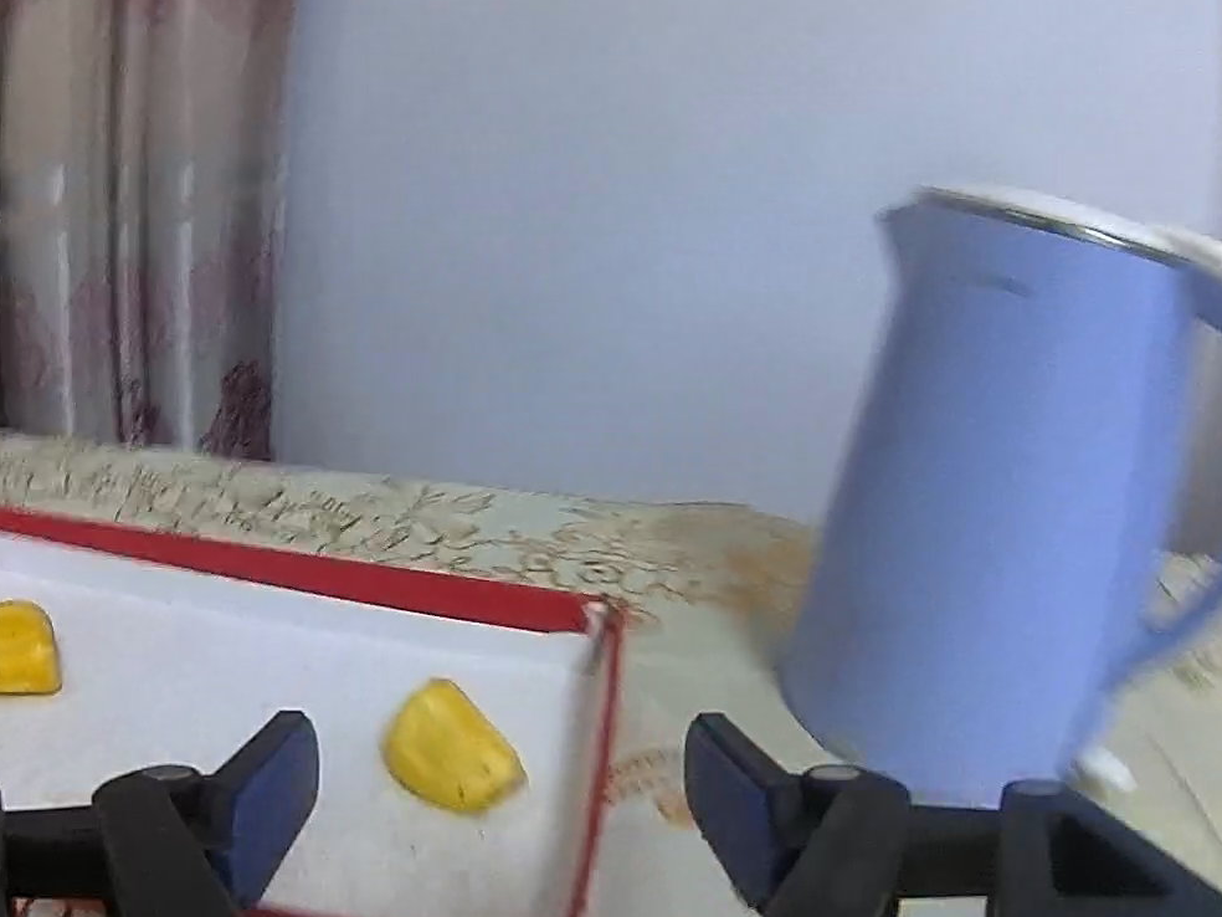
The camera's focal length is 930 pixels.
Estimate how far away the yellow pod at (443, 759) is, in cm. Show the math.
Physical span ~ 3.5 cm
Opposite edges: (410, 790), (487, 720)
Span in pixels = sqrt((487 - 410)**2 + (790 - 720)**2) = 104 px
Distance = focal length * physical span / span in pixels = 930 * 3.5 / 104 = 31.3 cm
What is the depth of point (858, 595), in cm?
34.7
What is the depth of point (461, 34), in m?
1.06
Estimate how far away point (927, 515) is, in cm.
31.7
